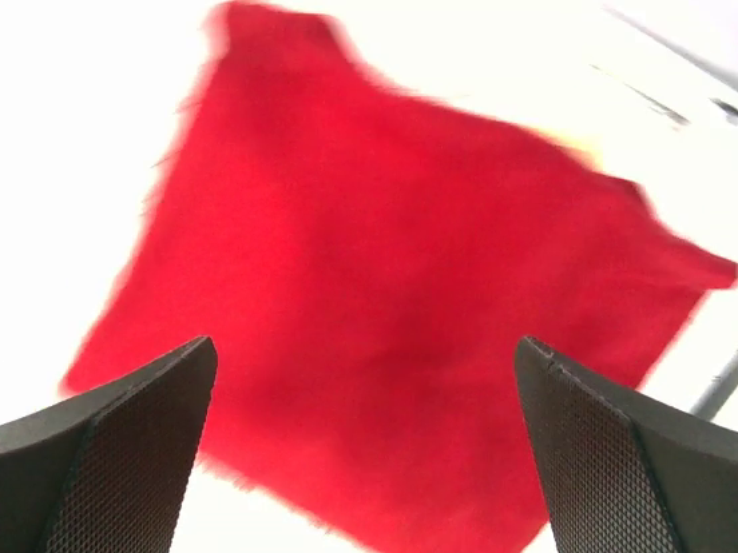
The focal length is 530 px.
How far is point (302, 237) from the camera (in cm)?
23.6
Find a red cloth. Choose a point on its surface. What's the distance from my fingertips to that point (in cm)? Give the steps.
Where the fingertips would meet: at (363, 351), depth ≈ 14.9 cm
Red cloth: at (365, 241), depth ≈ 23.9 cm
Forward = object depth − fingertip depth = 23.9 − 14.9 = 9.0 cm
Right of the fingertips ≈ 0.0 cm
Down from the fingertips ≈ -3.8 cm
Straight-line distance = √(forward² + right² + down²) = √(9.0² + 0.0² + (-3.8)²) = 9.8 cm
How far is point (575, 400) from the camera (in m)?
0.106
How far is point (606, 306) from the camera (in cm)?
24.0
